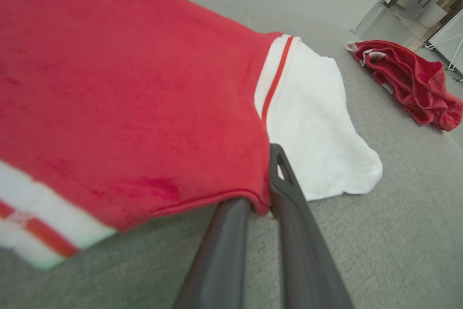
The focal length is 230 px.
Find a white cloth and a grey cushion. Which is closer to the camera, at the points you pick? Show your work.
White cloth: pixel (333, 159), depth: about 15.5 cm
Grey cushion: pixel (416, 235), depth: about 18.1 cm
Depths: 15.5 < 18.1
Closer to the camera: white cloth
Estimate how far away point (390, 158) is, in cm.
22.2
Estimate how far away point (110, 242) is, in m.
0.084
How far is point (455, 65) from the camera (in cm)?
261.1
